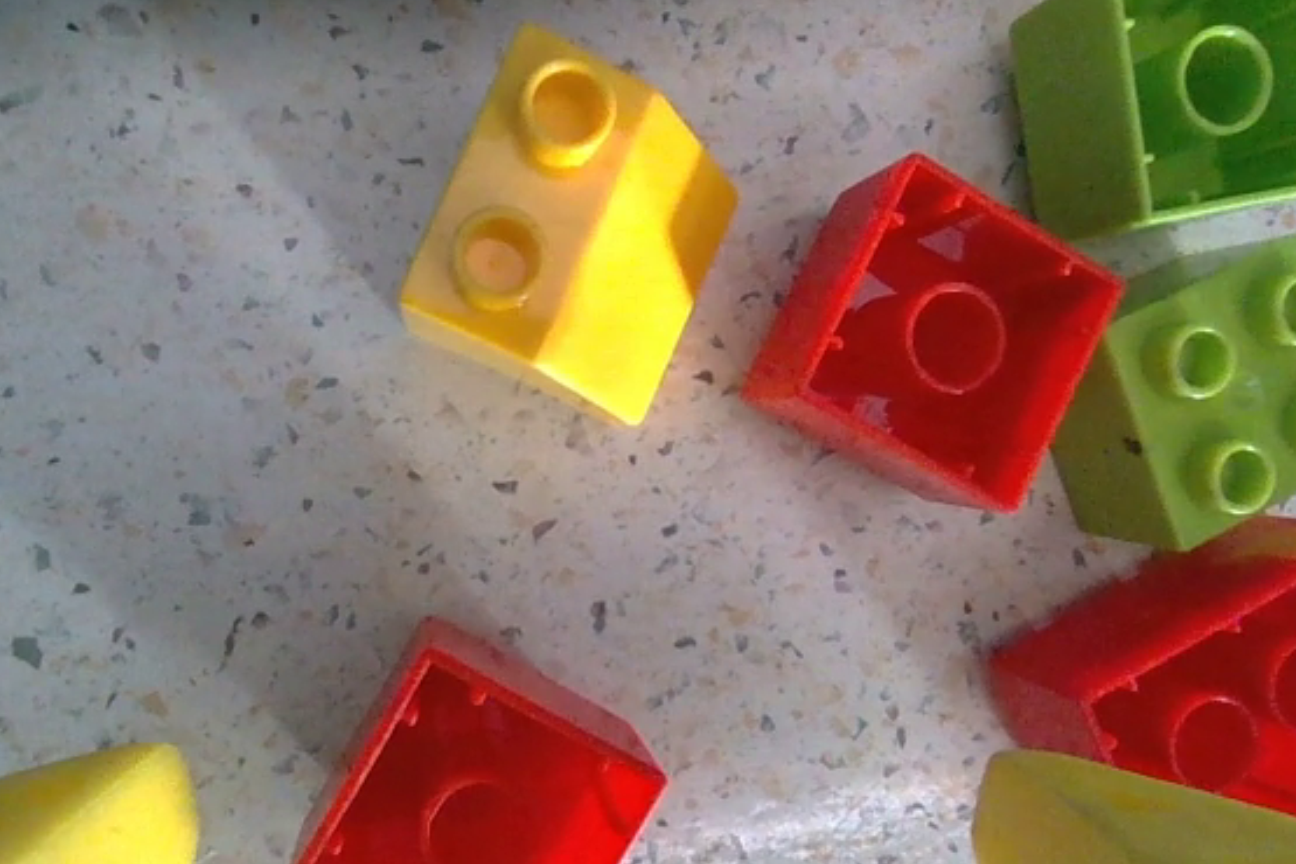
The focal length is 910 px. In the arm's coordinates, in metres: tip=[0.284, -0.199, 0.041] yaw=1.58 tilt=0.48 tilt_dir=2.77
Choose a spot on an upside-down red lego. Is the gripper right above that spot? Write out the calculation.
Upside-down red lego: at (472, 813)
Where the gripper would land: (556, 740)
Error right in the picture ≈ -0.010 m
Error up in the picture ≈ -0.008 m
Picture right, in the arm's axes = (cos(yaw), sin(yaw)) = (cos(1.58), sin(1.58)) = (-0.009, 1.000)
Picture up, in the arm's axes = (-sin(yaw), cos(yaw)) = (-1.000, -0.009)
Move = error right * picture right + error up * picture up = -0.010 * (-0.009, 1.000) + (-0.008) * (-1.000, -0.009) = (0.008, -0.010) m
New position = tip + move = (0.284, -0.199) + (0.008, -0.010) = (0.292, -0.209) m
Distance to move = sqrt(0.008^2 + (-0.010)^2) = 0.013 m
Lined up (within 0.02 m)? 0.013 < 0.02, so yes
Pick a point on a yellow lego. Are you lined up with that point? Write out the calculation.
Yellow lego: at (570, 218)
Where the gripper would land: (556, 740)
Error right in the picture ≈ -0.001 m
Error up in the picture ≈ 0.059 m
Picture right, in the arm's axes = (cos(yaw), sin(yaw)) = (cos(1.58), sin(1.58)) = (-0.009, 1.000)
Picture up, in the arm's axes = (-sin(yaw), cos(yaw)) = (-1.000, -0.009)
Move = error right * picture right + error up * picture up = -0.001 * (-0.009, 1.000) + 0.059 * (-1.000, -0.009) = (-0.059, -0.002) m
New position = tip + move = (0.284, -0.199) + (-0.059, -0.002) = (0.225, -0.201) m
Distance to move = sqrt((-0.059)^2 + (-0.002)^2) = 0.059 m
Lined up (within 0.02 m)? 0.059 >= 0.02, so no
